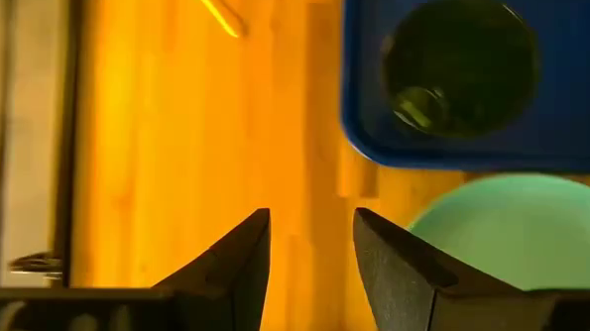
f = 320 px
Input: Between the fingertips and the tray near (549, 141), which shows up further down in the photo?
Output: the fingertips
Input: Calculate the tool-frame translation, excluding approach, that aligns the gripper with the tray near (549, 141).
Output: right by 0.256 m / down by 0.029 m
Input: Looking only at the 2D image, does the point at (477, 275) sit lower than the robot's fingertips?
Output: yes
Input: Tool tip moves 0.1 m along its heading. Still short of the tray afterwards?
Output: yes
